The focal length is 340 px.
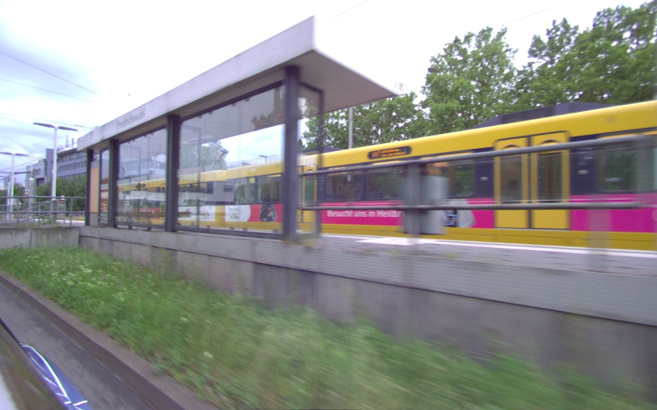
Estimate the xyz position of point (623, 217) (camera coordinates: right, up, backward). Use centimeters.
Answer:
(569, -25, -647)

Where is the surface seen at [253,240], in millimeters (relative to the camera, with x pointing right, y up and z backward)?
(-1010, -522, -4950)

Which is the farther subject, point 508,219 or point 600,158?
point 508,219

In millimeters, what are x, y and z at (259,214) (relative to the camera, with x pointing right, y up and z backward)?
(-2640, -418, -14028)

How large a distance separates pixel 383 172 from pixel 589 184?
5.80 meters

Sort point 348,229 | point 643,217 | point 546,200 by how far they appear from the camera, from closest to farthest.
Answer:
point 546,200 < point 643,217 < point 348,229

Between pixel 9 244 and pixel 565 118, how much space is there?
584 inches

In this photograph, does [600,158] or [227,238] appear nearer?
[227,238]

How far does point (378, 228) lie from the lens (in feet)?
33.1

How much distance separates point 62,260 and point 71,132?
9232 mm

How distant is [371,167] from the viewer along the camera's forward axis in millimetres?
3615

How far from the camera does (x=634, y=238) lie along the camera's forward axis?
6.34 meters

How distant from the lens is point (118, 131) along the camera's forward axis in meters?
8.47

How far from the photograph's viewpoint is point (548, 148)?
8.20 ft

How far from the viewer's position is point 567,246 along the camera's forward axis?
152 inches

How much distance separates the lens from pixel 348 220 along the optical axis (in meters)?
10.9

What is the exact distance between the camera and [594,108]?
6.92 meters

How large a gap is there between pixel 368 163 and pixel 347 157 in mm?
7530

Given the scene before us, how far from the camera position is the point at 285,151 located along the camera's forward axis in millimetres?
4457

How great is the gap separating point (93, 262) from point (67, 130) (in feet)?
33.7

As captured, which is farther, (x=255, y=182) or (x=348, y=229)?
(x=255, y=182)

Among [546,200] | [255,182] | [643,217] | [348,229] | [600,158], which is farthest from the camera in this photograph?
[255,182]

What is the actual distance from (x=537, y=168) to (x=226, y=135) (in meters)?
7.20
